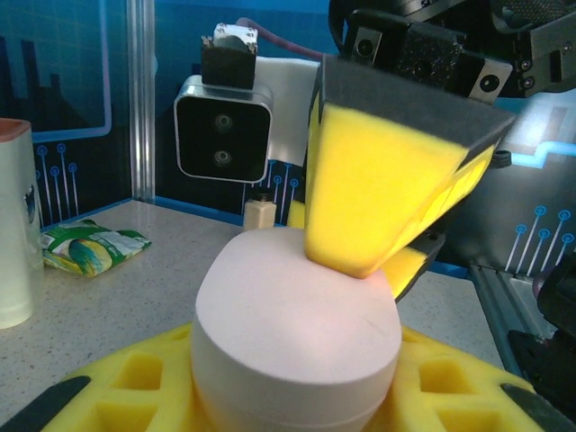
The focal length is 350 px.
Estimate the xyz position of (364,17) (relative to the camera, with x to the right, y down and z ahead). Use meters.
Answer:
(0.028, -0.072, 0.127)

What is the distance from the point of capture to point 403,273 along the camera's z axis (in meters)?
0.130

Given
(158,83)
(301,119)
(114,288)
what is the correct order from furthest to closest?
(158,83) > (114,288) > (301,119)

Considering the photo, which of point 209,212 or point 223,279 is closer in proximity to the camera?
point 223,279

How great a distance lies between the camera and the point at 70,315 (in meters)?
0.398

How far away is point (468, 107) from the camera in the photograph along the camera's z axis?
0.089 metres

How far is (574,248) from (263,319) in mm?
730

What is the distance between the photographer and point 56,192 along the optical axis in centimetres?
63.8

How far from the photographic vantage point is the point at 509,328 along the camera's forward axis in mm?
472

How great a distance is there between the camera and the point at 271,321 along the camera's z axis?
0.198ft

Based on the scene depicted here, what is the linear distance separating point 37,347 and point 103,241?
0.609 feet

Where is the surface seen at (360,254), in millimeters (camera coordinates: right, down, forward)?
(16, 8, 75)

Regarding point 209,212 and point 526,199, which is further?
point 209,212

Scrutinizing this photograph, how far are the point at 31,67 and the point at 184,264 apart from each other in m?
0.399

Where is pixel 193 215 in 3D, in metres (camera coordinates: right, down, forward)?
(-0.197, 0.000, 0.729)

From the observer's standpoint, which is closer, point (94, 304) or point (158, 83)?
point (94, 304)

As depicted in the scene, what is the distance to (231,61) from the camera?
147mm

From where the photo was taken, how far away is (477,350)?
0.422 m

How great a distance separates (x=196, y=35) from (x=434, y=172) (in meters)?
0.754

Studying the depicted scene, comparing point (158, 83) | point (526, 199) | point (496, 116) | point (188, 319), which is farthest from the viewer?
point (158, 83)

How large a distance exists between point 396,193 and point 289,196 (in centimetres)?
66.5

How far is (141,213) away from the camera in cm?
70.8

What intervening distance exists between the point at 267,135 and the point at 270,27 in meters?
0.587
